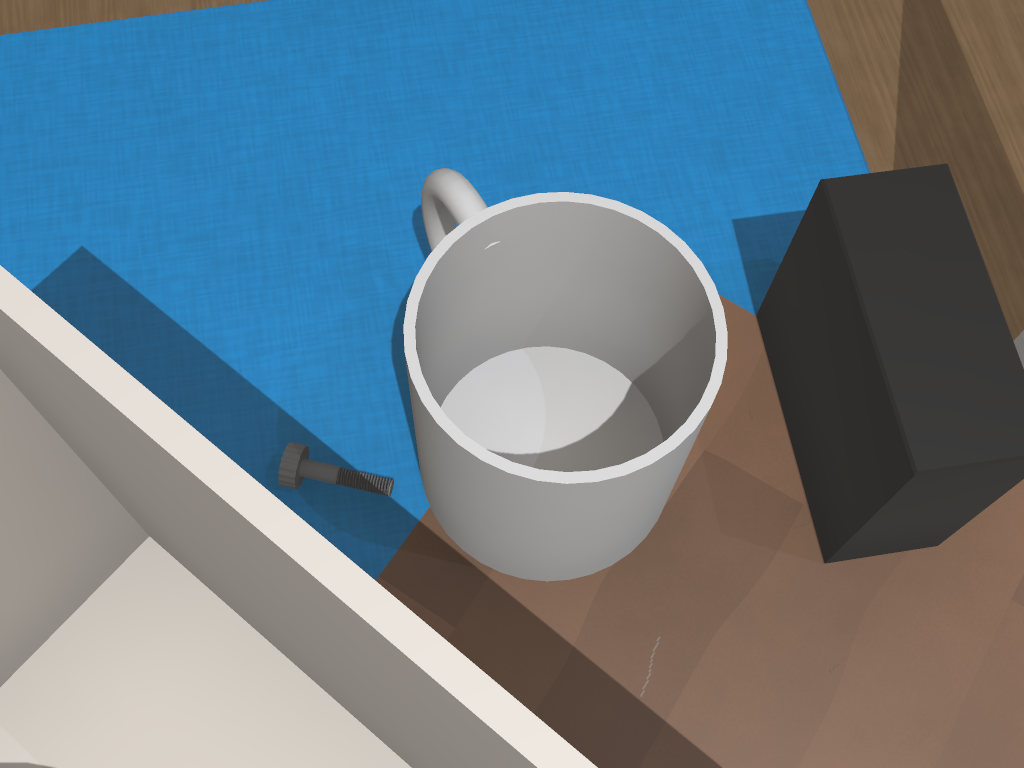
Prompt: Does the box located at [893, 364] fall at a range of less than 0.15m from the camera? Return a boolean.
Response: False

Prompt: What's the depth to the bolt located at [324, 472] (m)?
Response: 0.375

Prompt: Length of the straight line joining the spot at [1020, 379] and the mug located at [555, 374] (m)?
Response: 0.148

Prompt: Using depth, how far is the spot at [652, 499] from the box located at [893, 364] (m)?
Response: 0.074

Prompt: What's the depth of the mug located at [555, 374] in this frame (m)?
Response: 0.397

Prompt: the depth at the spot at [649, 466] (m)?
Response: 0.290

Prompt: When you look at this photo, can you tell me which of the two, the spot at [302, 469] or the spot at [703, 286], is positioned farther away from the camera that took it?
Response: spot at [302, 469]

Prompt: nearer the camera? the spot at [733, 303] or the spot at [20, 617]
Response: spot at [20, 617]

